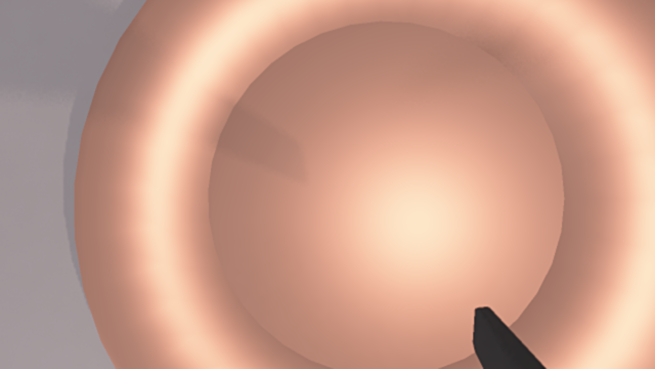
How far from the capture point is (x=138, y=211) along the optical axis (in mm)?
175

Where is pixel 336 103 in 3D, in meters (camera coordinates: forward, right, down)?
(0.174, 0.003, -0.026)

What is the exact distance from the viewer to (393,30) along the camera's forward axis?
17.2 cm

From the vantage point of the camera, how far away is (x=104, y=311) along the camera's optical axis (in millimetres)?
171

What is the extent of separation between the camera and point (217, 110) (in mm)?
179

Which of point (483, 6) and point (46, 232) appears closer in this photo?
point (483, 6)

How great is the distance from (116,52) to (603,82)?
0.494 ft

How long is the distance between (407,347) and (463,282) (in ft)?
0.09

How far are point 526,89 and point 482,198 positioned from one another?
35 millimetres

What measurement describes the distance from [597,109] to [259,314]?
11.9 cm

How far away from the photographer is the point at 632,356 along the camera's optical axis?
145 mm

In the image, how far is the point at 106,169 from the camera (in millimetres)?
176

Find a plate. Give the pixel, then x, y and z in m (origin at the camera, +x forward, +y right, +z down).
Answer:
(372, 183), at (0.170, 0.014, 0.000)

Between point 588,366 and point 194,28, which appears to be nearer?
point 588,366

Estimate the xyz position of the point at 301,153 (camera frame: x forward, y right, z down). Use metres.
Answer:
(0.175, -0.008, -0.010)

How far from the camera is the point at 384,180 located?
0.17 meters

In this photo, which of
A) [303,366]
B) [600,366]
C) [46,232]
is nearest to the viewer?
[600,366]

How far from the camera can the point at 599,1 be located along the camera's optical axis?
0.15 m
